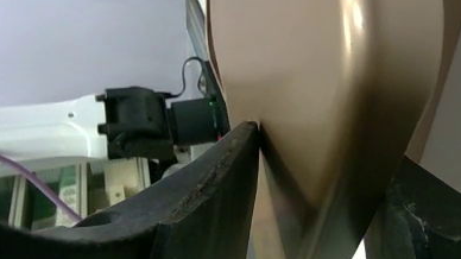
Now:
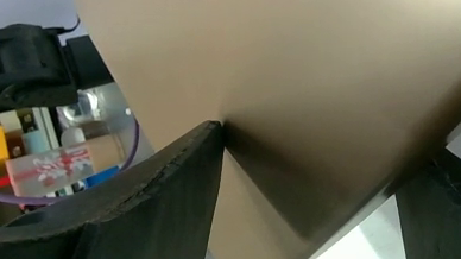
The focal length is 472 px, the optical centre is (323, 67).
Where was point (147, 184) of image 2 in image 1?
on the gripper
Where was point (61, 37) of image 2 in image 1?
[167, 101]
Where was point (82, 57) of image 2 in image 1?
[182, 118]
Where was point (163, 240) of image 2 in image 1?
on the gripper
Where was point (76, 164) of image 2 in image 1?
hidden
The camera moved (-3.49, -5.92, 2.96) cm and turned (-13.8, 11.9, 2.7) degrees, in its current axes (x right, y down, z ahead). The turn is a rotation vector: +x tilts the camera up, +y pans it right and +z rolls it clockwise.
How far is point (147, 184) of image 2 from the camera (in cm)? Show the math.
Same point in image 1: it moves with the camera, so can't triangulate
Depth ~ 9.2 cm
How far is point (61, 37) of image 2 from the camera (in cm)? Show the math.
Same point in image 1: (167, 101)
Lens distortion: small
With the camera's turn undone = (167, 101) rotated by (13.8, -11.9, -2.7) degrees = (45, -5)
Parallax in y = -5 - 37 = -42 px
Pixels from centre = -5 - 67 = -72 px
Depth = (focal length * move down - pixels from centre * move ahead) / parallax = (472 * (-5.92) - (-72) * 2.96) / (-42) = (-2794.24 - (-213.12)) / (-42) = -2581.12 / (-42) = 61.5 cm
